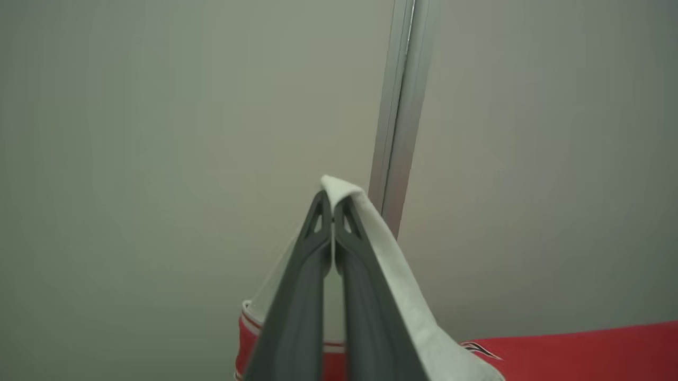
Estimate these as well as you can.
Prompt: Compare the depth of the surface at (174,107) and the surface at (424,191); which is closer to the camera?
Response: The surface at (174,107) is the nearer one.

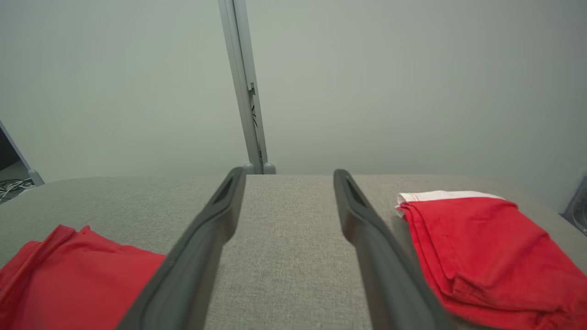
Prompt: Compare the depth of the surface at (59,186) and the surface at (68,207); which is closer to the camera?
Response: The surface at (68,207) is the nearer one.

